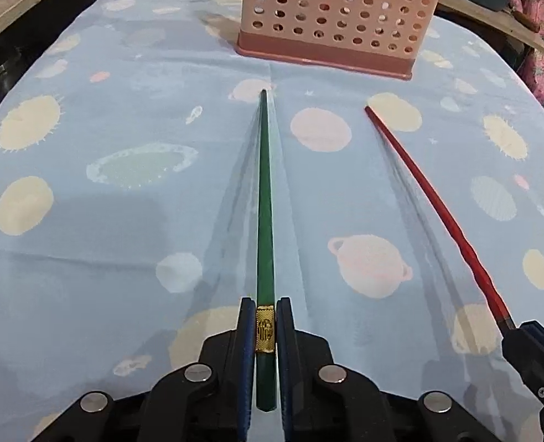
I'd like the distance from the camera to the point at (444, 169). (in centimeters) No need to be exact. roughly 25 centimeters
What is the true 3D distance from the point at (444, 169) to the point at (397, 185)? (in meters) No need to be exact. roughly 0.06 meters
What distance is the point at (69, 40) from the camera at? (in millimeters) roughly 300 millimeters
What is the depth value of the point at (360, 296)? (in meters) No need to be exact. roughly 0.18 meters
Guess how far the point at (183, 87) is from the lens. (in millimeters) roughly 260 millimeters
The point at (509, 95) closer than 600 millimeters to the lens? yes
